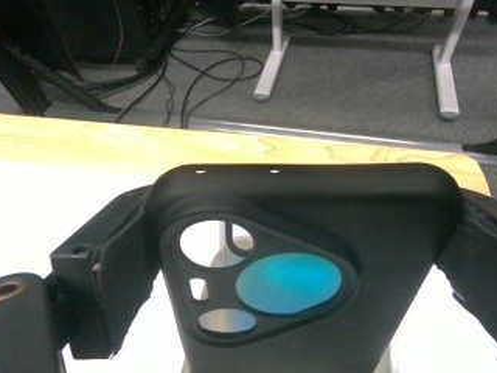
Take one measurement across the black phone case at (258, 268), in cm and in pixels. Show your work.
True size ≈ 6.9 cm
Edge pixels: (162, 268), (429, 268)
Size in pixels = 429 − 162 = 267 px
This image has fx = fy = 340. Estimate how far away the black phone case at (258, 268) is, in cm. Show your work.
Distance from the camera = focal length × true size ÷ size in pixels = 340 × 6.9 ÷ 267 = 8.8 cm
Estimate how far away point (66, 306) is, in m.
0.07
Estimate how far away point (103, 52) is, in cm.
145.1
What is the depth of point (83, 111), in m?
1.45
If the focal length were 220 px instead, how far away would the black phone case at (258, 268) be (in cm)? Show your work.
Distance from the camera = focal length × true size ÷ size in pixels = 220 × 6.9 ÷ 267 = 5.7 cm
